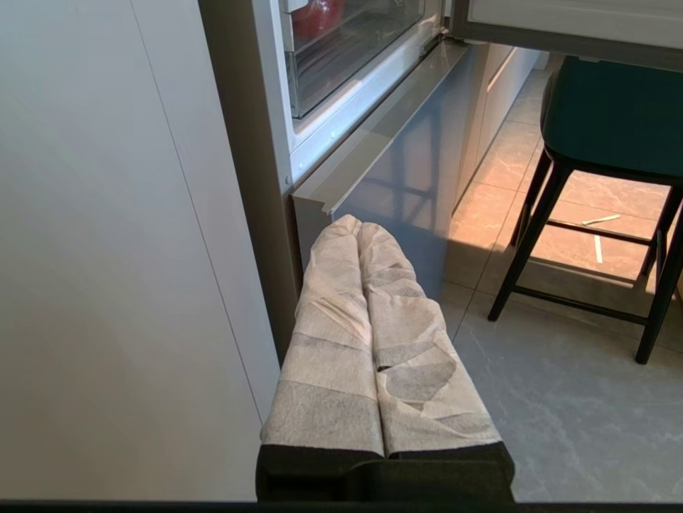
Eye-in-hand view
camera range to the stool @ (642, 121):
0.918 meters
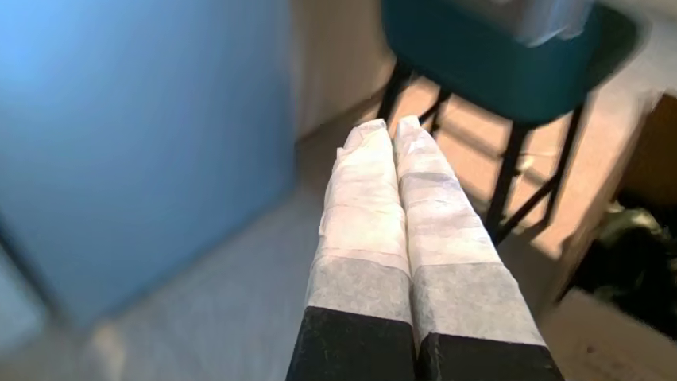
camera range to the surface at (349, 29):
1.315 meters
